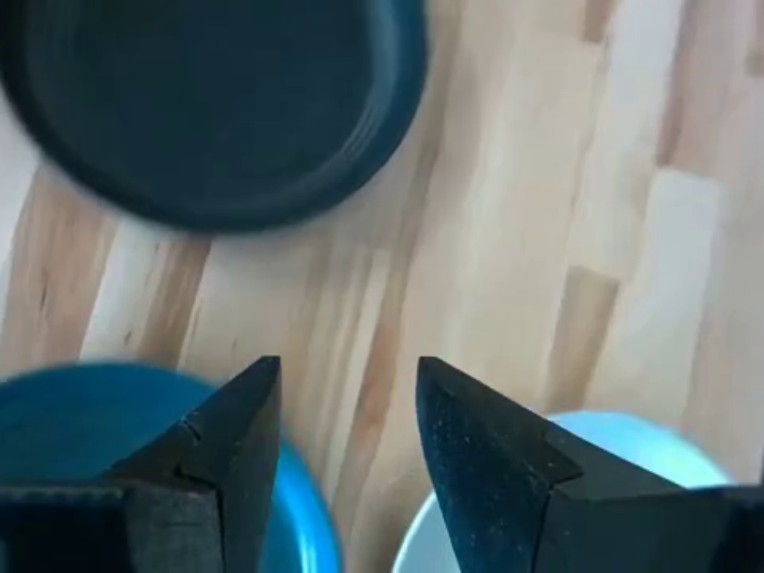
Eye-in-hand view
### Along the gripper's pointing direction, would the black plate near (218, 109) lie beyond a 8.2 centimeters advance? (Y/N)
Y

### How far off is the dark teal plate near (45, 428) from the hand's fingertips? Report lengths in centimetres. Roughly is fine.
17 centimeters

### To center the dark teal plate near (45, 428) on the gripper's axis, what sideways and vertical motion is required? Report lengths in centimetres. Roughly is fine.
12 centimeters left and 8 centimeters down

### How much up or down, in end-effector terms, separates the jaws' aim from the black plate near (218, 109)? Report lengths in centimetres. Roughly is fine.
5 centimeters up

